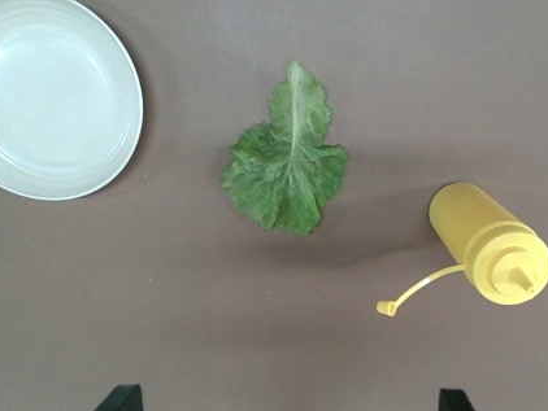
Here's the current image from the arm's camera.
To tow the yellow bottle at (500, 254) toward the nearer side edge of the picture, do you pull it left? Answer: no
Would pushing the green lettuce leaf at (283, 174) toward the yellow bottle at (500, 254) send it rightward in this image? Answer: yes
